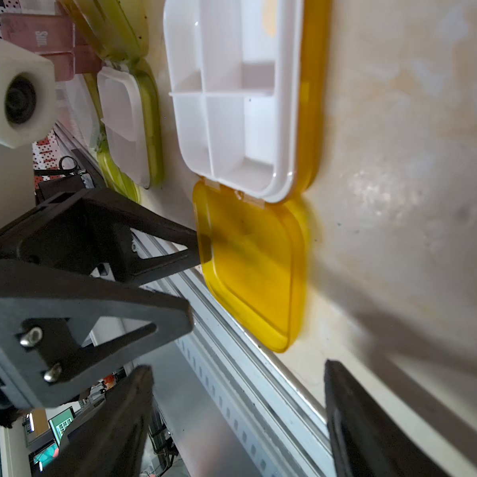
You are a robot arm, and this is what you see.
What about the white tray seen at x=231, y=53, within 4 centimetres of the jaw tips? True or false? False
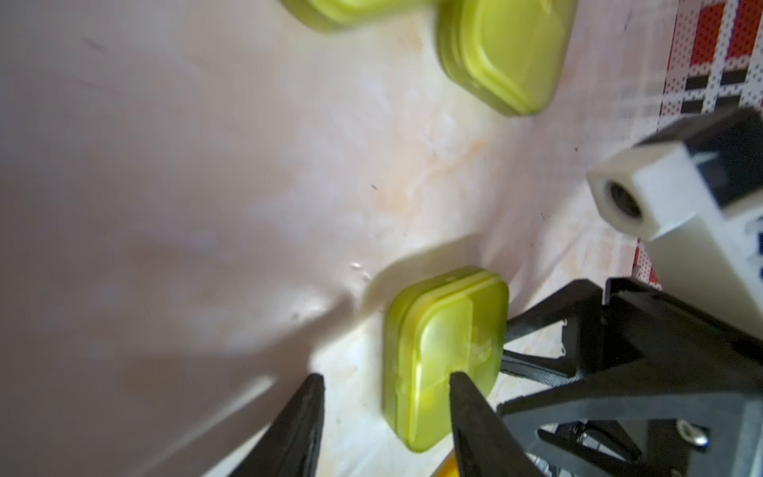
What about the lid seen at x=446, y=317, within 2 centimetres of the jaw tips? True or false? False
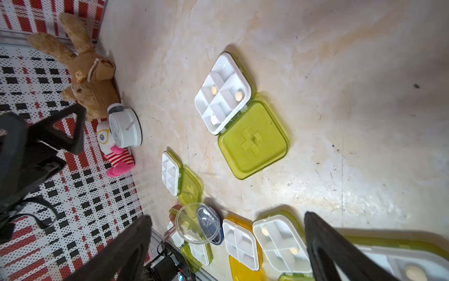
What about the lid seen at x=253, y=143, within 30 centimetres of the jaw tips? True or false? True
